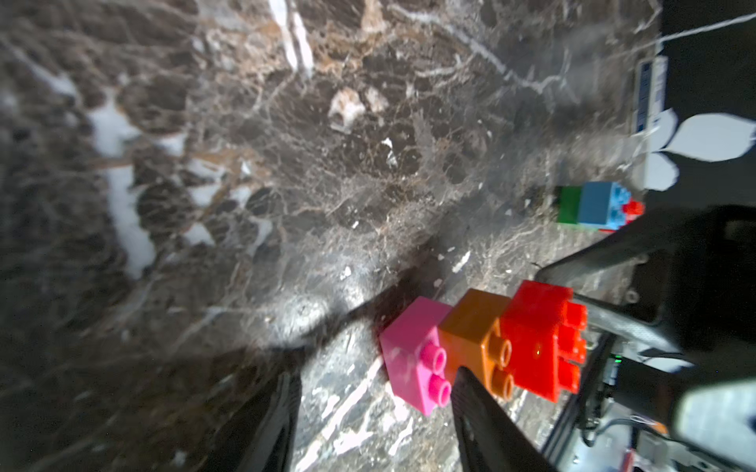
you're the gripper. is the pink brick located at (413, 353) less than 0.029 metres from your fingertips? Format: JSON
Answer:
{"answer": true}
